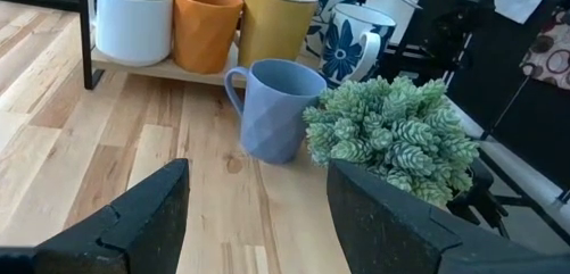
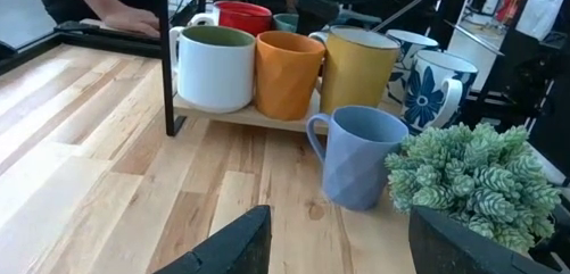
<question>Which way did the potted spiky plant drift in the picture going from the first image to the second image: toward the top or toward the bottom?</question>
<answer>toward the bottom</answer>
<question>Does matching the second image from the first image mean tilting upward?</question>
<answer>yes</answer>
